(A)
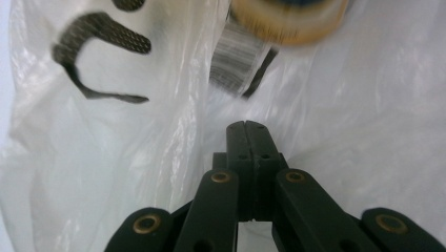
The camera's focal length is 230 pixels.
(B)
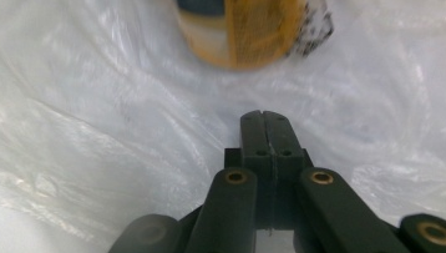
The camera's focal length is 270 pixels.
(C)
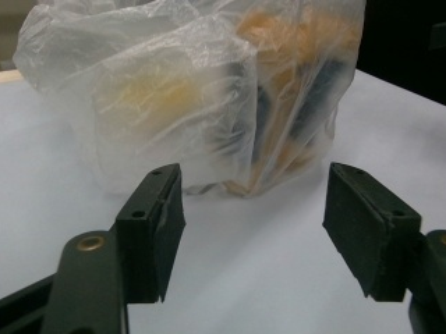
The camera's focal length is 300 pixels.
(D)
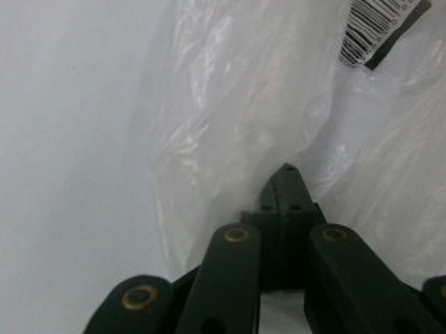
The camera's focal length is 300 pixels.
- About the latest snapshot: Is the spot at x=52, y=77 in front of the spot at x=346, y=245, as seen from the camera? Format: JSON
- {"value": false}
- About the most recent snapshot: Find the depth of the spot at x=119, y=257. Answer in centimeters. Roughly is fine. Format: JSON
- {"value_cm": 12}
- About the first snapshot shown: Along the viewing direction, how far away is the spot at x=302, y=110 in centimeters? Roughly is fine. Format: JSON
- {"value_cm": 11}
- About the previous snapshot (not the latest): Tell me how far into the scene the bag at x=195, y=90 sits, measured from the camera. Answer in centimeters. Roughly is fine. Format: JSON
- {"value_cm": 18}
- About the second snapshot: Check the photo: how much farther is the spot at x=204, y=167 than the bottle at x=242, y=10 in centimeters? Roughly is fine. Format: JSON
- {"value_cm": 2}
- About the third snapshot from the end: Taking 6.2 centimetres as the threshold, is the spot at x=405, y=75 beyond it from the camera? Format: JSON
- {"value": true}
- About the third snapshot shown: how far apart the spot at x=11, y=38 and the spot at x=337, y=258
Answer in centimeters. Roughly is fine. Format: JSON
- {"value_cm": 152}
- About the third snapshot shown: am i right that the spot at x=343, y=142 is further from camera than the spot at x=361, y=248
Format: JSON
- {"value": true}
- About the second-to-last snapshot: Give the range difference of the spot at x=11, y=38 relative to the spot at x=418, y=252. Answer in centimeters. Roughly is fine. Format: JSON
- {"value_cm": 118}
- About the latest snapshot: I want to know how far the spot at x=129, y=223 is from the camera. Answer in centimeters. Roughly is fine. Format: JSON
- {"value_cm": 12}
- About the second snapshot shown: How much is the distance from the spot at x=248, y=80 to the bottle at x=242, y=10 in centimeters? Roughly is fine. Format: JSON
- {"value_cm": 4}
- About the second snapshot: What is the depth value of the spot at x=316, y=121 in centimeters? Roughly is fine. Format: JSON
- {"value_cm": 12}
